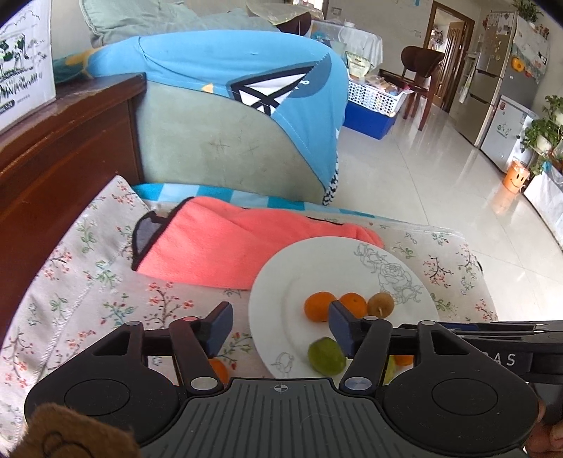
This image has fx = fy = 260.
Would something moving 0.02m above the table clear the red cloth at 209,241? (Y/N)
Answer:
N
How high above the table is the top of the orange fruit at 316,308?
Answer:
around 0.03m
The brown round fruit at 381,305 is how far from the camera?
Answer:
around 0.24m
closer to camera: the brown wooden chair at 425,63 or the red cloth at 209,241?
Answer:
the red cloth
